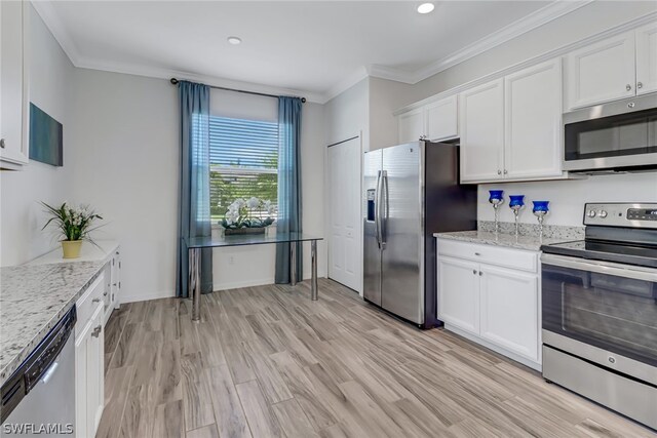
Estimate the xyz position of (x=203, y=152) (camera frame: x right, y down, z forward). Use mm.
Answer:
(-1616, -865, 4223)

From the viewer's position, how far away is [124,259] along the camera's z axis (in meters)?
3.93

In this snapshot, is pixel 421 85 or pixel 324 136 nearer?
pixel 421 85

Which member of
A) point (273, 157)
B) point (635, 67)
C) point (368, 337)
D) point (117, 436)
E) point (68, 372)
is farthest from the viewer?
point (273, 157)

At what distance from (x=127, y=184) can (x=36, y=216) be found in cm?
143

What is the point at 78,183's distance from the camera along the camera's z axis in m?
3.73

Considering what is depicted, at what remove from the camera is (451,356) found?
2.58 metres

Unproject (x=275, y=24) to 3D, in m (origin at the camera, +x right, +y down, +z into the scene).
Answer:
(-0.49, -1.80, 3.01)

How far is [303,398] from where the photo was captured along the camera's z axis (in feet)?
6.74

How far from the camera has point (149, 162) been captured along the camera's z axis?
404 cm

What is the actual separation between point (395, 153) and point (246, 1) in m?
1.86

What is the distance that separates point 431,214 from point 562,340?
1.37 meters

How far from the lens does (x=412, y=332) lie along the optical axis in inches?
120

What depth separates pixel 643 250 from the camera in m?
1.93

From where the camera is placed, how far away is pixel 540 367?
2299 mm

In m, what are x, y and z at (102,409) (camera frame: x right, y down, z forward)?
(-1.24, 1.05, 1.79)

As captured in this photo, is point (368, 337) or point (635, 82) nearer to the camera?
point (635, 82)

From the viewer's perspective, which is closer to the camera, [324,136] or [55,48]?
[55,48]

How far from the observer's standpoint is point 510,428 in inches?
69.4

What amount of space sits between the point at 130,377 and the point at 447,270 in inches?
104

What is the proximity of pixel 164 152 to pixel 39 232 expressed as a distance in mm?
1787

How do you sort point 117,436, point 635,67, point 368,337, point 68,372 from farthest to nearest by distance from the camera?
point 368,337 > point 635,67 > point 117,436 > point 68,372

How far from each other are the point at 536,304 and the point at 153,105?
451 cm
